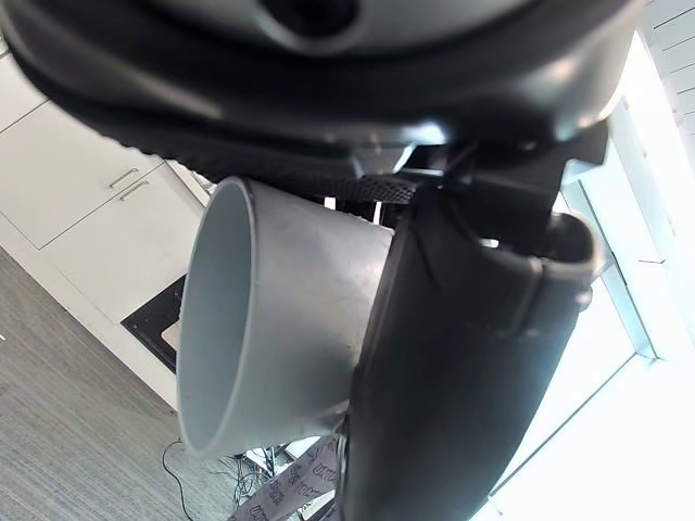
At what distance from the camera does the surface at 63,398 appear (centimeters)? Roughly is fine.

113 centimeters

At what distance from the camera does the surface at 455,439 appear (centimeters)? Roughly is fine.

6 centimeters

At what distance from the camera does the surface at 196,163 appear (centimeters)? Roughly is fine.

6 centimeters

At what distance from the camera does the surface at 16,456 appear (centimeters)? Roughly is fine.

86 centimeters

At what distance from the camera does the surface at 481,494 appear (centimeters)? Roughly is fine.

7 centimeters

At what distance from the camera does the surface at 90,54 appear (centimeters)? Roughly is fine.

4 centimeters

